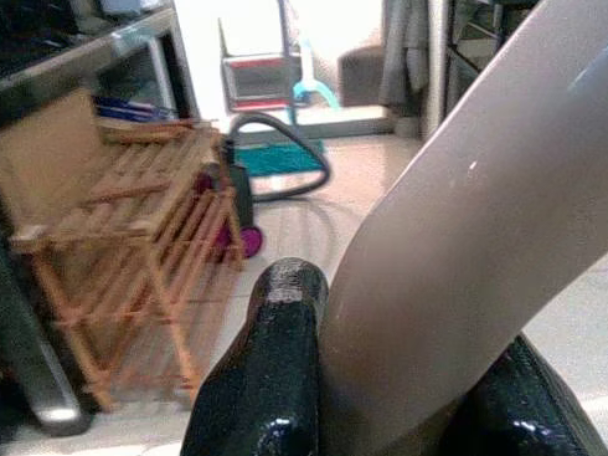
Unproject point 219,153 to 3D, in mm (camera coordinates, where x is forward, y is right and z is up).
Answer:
(1257, -205, 180)

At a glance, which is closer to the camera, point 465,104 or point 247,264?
point 465,104

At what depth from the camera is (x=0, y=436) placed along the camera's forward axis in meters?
0.991

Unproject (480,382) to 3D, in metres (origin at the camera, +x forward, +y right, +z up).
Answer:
(0.060, 0.022, -0.019)

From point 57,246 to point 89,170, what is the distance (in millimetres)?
264

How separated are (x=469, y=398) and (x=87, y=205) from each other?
0.927 m

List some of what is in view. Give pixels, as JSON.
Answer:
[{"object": "beige dustpan handle", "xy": [527, 169]}]

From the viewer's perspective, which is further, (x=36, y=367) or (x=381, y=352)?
(x=36, y=367)

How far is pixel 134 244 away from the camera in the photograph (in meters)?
0.816

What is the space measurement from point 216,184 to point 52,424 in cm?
64.9

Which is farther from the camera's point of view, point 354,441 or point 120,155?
point 120,155

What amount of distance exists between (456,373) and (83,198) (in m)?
0.946

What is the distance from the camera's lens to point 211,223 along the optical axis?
47.84 inches

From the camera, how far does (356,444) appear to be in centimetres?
6.5

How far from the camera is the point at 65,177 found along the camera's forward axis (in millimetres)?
1019

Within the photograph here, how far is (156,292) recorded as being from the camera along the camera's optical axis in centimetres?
84.6

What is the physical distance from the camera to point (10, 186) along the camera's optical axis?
2.858 ft

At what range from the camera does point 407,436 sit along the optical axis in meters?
0.063
